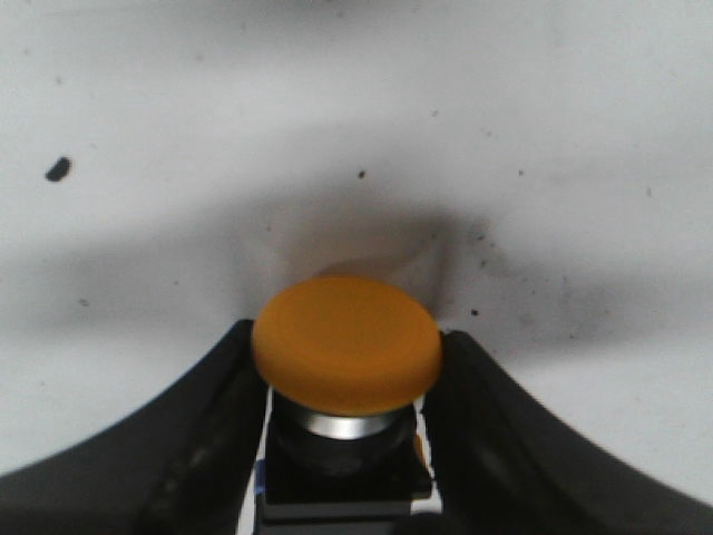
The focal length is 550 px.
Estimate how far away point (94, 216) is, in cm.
11.4
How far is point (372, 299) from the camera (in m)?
0.12
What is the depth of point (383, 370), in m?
0.10
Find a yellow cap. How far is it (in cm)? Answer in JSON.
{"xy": [345, 346], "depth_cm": 10.2}
